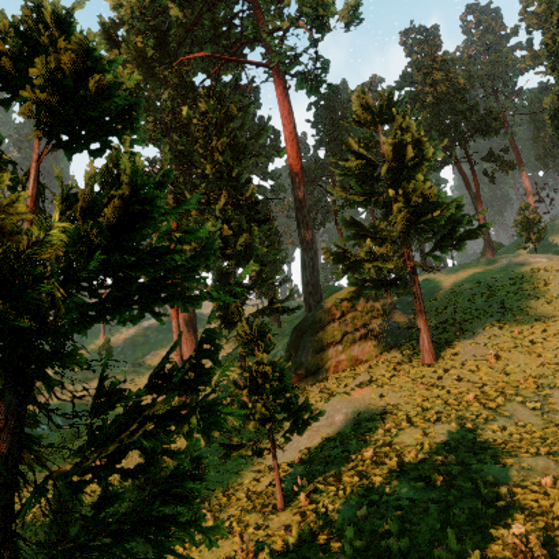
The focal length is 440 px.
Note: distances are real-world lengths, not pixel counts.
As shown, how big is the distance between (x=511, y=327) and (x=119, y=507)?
2294cm

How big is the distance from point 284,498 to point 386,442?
416 centimetres

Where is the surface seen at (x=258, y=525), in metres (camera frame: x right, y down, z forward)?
(-0.74, 7.82, 14.64)

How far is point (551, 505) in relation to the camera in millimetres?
10878

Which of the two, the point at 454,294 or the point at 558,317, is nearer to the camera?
the point at 558,317

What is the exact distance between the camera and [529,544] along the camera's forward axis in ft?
26.9

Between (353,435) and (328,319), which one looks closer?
(353,435)

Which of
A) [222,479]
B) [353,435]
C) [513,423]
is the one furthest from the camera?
[222,479]

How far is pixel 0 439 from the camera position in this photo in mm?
4928

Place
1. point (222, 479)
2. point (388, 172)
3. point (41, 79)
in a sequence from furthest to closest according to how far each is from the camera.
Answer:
point (388, 172)
point (222, 479)
point (41, 79)

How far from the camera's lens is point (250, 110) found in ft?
143

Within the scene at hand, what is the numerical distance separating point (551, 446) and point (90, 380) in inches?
1567

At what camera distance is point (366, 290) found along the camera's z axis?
2648cm

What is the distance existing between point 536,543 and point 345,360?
2375cm

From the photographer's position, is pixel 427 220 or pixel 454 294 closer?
pixel 427 220

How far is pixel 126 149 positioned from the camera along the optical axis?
5311mm

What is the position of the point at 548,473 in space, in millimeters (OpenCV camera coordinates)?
(6954, 5011, 12626)

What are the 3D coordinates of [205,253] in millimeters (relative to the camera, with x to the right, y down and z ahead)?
(-1018, -364, 5843)

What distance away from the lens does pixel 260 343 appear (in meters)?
15.5

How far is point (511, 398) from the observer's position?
1845 centimetres

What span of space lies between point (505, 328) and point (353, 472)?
49.1 feet

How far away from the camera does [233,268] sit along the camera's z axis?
31.7 meters

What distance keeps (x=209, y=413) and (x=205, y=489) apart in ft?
64.0
